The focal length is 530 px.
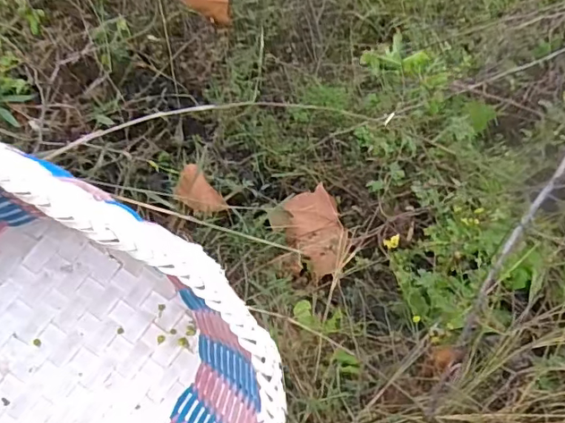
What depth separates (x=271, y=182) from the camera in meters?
1.192

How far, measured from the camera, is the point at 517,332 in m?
0.586

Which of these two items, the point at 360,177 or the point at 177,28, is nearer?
the point at 360,177

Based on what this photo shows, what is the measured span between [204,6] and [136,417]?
1.152 meters

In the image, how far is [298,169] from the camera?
120.2cm

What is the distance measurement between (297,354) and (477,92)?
67.7 centimetres

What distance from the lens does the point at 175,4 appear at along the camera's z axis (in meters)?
1.277

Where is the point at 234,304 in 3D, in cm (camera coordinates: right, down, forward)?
(-2.1, 4.1, 23.2)

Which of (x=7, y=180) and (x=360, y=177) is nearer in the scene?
(x=7, y=180)

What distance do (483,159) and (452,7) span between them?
1.355 m

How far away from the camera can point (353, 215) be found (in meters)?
1.048

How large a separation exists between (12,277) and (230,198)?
0.737m

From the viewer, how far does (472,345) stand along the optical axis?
0.605m

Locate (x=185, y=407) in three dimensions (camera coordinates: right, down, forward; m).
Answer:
(-0.063, 0.128, 0.345)

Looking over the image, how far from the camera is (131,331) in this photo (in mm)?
382

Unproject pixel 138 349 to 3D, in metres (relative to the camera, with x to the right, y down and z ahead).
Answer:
(-0.103, 0.098, 0.377)

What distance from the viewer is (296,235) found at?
1.020 metres

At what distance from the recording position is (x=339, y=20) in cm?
162.7

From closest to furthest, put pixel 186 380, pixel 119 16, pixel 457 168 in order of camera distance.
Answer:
pixel 186 380 → pixel 457 168 → pixel 119 16

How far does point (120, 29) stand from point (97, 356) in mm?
912

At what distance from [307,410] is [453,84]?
77.0 centimetres

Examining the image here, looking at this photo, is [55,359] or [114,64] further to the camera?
[114,64]

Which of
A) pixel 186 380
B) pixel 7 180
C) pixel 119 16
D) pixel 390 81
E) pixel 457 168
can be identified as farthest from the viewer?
pixel 390 81
